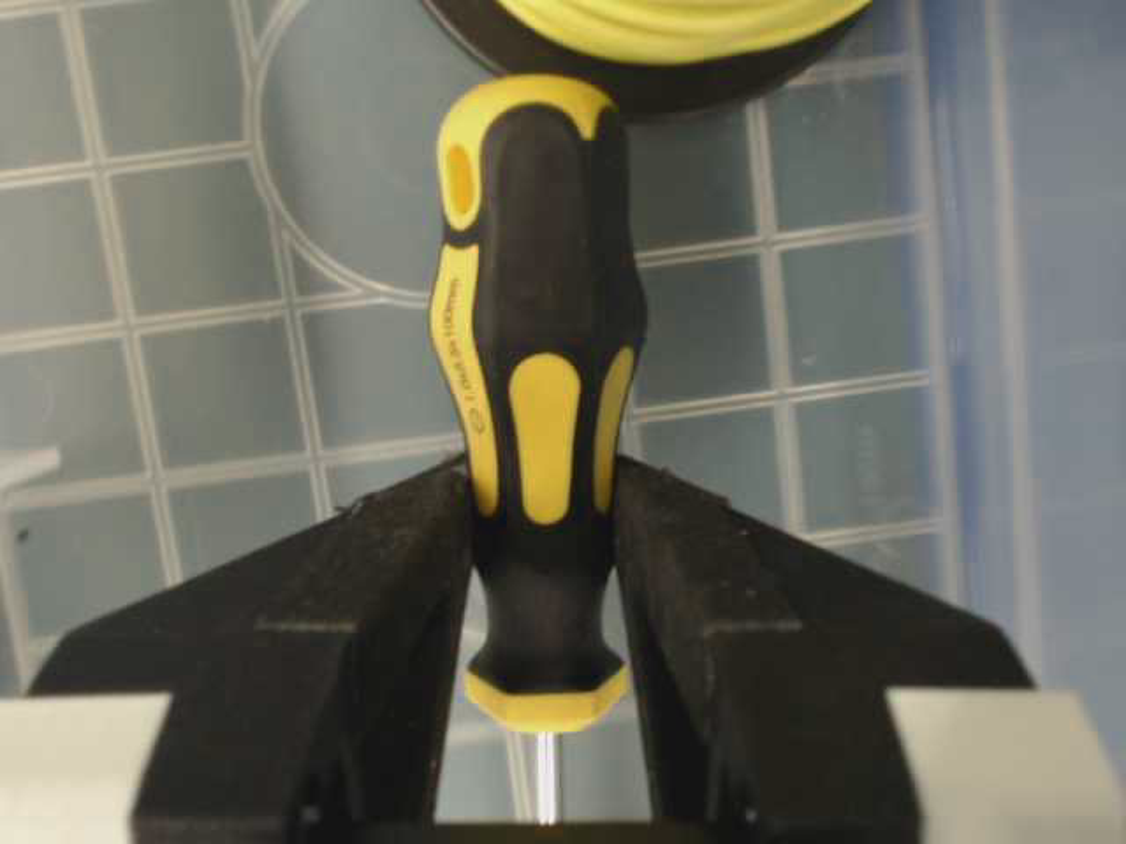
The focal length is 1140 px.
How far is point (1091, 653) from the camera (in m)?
0.207
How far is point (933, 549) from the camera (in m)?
0.204
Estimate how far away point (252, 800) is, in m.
0.078
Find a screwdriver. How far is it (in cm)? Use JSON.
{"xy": [537, 306], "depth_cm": 12.3}
